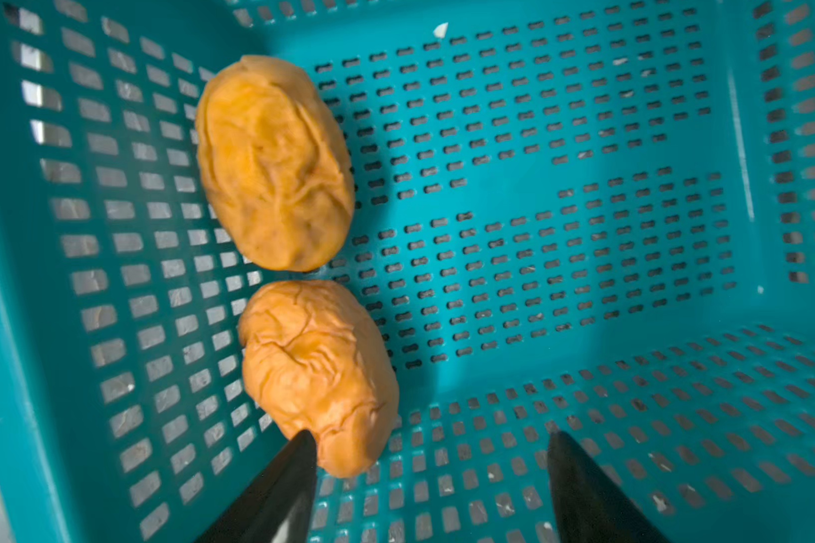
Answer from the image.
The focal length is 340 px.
Horizontally in the image, the wrinkled orange potato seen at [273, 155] is, relative to the teal basket seen at [636, 259], to the left.
Vertical direction in the photo, the wrinkled orange potato to the teal basket seen at [636, 259]: down.
